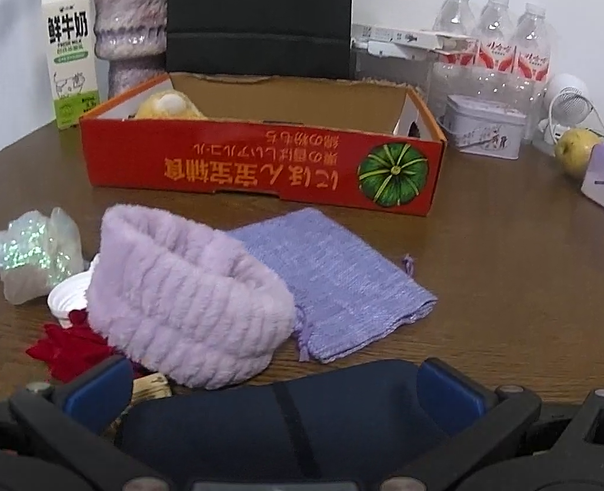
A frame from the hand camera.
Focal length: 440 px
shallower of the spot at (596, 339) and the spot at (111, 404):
the spot at (111, 404)
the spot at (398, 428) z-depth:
162 millimetres
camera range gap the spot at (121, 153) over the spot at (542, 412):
291 millimetres
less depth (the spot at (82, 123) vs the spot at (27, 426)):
the spot at (27, 426)
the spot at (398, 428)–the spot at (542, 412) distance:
90 millimetres
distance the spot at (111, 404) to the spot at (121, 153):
315 millimetres
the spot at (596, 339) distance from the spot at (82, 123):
458 millimetres
